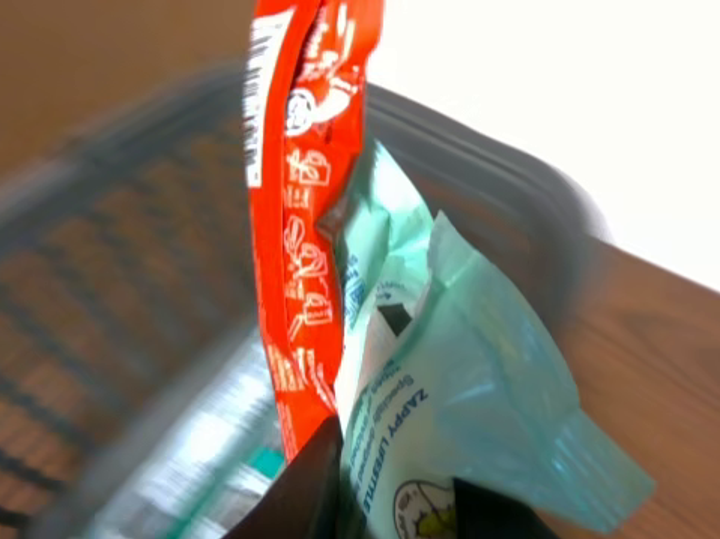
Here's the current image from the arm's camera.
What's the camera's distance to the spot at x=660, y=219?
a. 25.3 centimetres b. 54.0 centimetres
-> b. 54.0 centimetres
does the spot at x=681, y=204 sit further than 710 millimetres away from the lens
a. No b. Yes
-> a. No
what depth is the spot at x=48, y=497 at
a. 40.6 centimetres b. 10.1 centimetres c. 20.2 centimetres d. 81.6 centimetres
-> a. 40.6 centimetres
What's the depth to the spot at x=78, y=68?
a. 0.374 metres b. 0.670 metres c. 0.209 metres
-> b. 0.670 metres
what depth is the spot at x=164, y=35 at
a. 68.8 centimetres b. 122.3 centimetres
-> a. 68.8 centimetres
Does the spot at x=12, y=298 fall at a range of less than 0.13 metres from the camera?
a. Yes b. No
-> b. No
